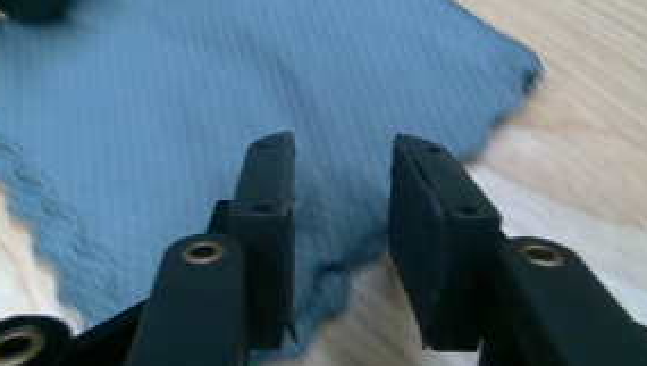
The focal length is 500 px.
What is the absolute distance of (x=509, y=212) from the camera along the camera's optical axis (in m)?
0.115

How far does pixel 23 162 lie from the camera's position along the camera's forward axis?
4.77 inches

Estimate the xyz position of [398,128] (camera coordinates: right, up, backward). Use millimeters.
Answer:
(19, 14, -123)

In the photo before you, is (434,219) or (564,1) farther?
(564,1)

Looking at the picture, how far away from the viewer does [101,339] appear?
61 mm

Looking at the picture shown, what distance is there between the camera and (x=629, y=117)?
0.126 metres

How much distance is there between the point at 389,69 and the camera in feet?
0.435

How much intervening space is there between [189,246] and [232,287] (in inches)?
0.44

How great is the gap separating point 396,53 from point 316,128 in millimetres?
33

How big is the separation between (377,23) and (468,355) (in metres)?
0.089

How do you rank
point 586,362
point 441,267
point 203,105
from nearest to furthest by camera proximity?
1. point 586,362
2. point 441,267
3. point 203,105

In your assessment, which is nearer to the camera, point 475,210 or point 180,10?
point 475,210

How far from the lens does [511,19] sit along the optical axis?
0.142 m

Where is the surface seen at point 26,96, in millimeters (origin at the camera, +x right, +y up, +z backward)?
(-81, 24, -130)

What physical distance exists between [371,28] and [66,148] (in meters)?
0.088

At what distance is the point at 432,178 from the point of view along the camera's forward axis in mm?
79

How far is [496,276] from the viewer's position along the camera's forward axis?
6.9 cm

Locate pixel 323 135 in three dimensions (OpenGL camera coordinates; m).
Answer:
(0.000, 0.012, -0.123)

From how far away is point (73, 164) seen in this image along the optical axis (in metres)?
0.120

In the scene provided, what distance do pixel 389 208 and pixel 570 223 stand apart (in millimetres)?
43

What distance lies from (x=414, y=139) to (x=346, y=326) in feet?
0.135

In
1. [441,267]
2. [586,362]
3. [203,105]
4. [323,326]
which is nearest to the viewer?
[586,362]

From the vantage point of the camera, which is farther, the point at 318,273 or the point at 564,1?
the point at 564,1
